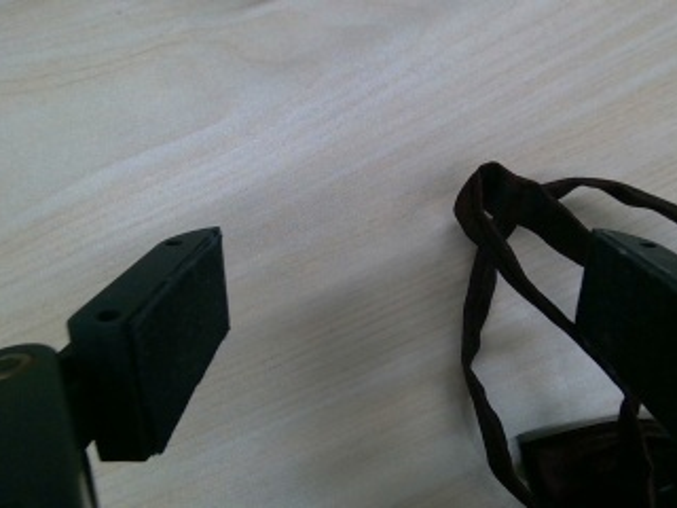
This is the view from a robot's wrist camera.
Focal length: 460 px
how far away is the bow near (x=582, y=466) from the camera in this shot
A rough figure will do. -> Somewhere near 0.13m.
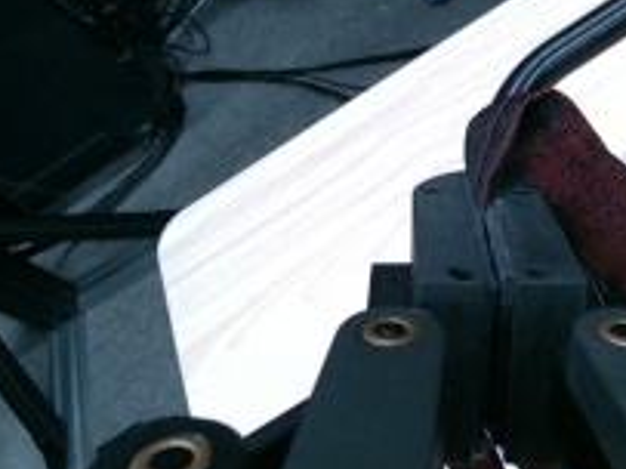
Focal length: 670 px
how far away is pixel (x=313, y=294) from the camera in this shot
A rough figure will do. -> Somewhere near 0.36m.
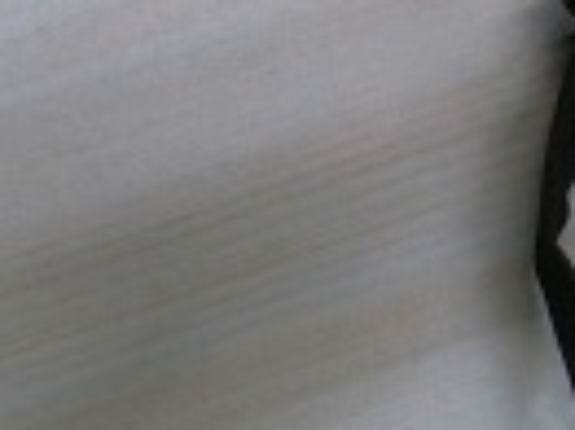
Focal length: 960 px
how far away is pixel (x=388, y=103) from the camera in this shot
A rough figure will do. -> Somewhere near 0.16m.
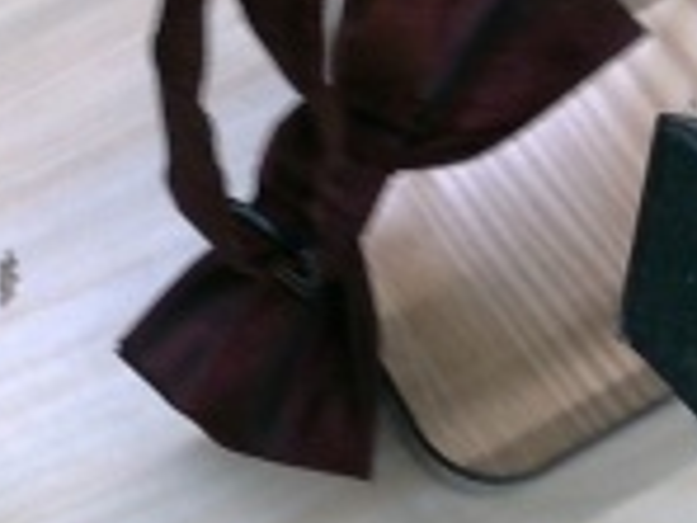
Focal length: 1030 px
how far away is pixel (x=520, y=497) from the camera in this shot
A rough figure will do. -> Somewhere near 0.26m.
